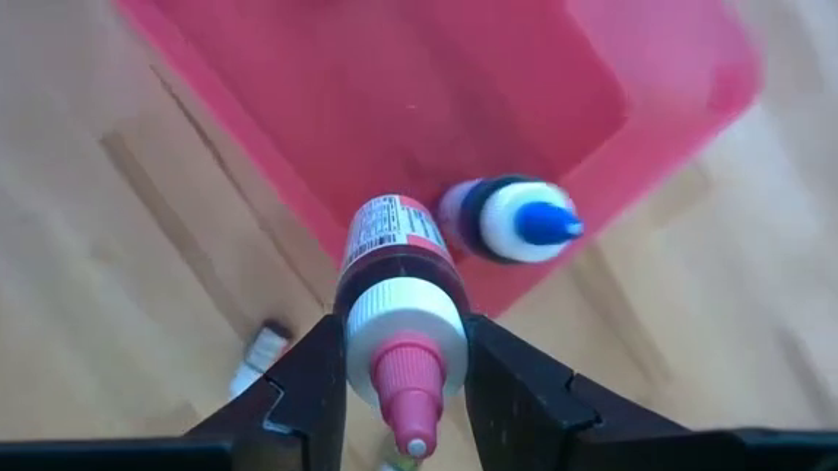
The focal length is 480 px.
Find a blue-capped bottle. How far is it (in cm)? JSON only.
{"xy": [508, 218], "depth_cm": 15.9}
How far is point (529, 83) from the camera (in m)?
0.252
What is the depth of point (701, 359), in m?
0.277
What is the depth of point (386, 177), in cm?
25.1
